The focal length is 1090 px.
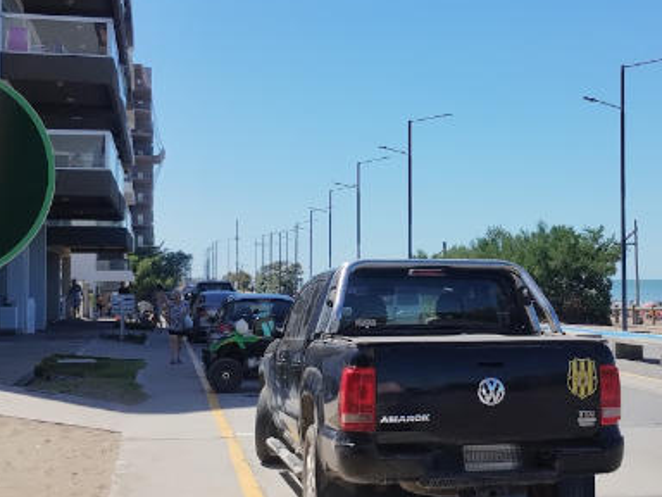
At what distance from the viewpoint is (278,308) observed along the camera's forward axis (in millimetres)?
22214

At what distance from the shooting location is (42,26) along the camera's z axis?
36093mm

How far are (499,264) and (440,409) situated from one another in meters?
2.22

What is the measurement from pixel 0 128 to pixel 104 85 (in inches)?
1371

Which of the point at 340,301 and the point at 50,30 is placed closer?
the point at 340,301

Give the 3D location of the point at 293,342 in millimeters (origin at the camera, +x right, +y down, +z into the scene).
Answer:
(-313, 811, 9501)

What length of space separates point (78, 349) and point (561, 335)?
23922 mm

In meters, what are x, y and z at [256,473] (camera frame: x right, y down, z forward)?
(-0.72, 2.19, 10.77)

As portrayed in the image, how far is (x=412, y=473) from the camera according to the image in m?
6.94

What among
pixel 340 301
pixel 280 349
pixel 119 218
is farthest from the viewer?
pixel 119 218

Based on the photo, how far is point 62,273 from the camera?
75716 mm

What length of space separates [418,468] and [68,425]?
27.1 ft

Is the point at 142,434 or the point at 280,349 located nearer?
the point at 280,349

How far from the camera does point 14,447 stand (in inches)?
478

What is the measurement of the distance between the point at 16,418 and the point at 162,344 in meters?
21.2

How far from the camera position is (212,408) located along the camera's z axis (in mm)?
16609

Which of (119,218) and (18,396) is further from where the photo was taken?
(119,218)

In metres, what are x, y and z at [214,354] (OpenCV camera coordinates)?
(-1.99, 1.83, 19.13)

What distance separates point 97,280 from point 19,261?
2793 centimetres

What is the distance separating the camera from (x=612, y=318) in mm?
56597

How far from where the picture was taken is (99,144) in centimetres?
3603

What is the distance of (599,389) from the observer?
24.0 ft

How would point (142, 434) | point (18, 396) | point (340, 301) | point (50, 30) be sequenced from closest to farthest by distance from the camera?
point (340, 301) → point (142, 434) → point (18, 396) → point (50, 30)
